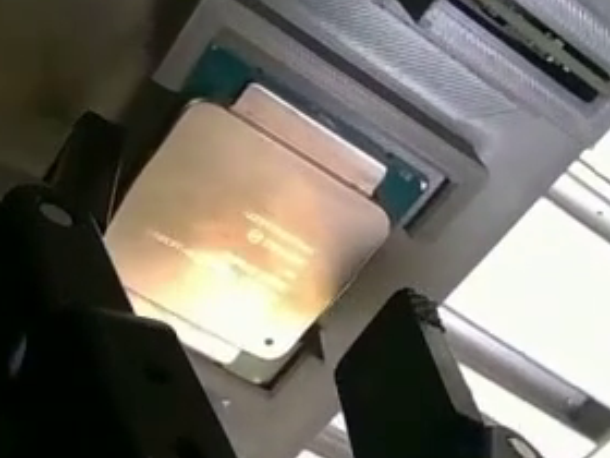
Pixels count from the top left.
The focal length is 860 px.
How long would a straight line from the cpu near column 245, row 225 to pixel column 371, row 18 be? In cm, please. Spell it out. four centimetres
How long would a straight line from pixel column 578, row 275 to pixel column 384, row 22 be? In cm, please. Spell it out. seven centimetres
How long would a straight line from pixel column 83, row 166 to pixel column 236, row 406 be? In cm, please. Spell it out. seven centimetres
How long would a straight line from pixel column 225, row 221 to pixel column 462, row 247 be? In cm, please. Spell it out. five centimetres
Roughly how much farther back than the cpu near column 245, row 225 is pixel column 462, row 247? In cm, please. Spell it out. two centimetres
